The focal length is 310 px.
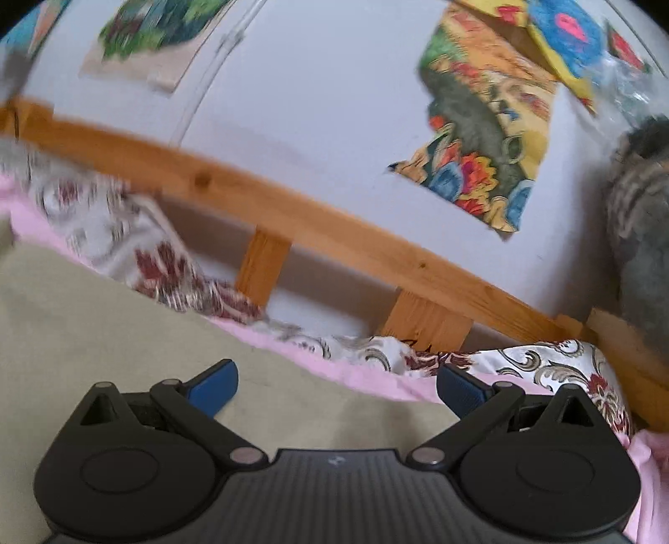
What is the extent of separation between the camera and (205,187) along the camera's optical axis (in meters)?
0.322

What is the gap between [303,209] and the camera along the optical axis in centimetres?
33.9

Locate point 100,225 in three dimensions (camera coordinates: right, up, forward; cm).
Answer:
(-25.2, 7.1, 25.4)

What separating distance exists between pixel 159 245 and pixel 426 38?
0.489m

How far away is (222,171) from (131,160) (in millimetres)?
133

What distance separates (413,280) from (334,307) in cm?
11.2

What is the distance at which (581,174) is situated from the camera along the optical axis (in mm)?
422

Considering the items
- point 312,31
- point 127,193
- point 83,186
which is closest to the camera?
point 83,186

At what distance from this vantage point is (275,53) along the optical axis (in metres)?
0.348

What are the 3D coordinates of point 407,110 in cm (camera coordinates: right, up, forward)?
(10.1, 26.3, 38.5)

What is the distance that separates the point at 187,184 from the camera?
319 mm

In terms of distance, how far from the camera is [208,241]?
363mm

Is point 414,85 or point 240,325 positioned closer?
point 240,325

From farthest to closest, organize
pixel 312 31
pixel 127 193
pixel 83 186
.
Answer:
1. pixel 312 31
2. pixel 127 193
3. pixel 83 186

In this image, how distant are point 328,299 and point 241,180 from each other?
0.187 metres

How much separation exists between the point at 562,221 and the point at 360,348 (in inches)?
17.25

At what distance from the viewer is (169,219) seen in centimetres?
34.7

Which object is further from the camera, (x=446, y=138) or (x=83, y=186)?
(x=446, y=138)

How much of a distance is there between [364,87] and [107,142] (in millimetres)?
365

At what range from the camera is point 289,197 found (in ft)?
1.097

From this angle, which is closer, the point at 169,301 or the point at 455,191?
the point at 169,301

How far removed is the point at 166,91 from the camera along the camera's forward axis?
1.120 ft

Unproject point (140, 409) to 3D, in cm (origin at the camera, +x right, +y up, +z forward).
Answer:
(-5.7, -3.4, 7.2)
